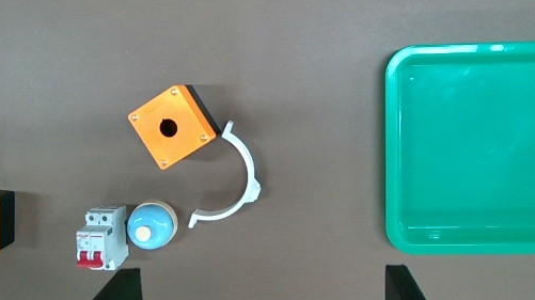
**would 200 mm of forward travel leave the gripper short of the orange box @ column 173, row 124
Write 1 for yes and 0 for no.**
1

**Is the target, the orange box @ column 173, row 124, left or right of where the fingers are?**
left

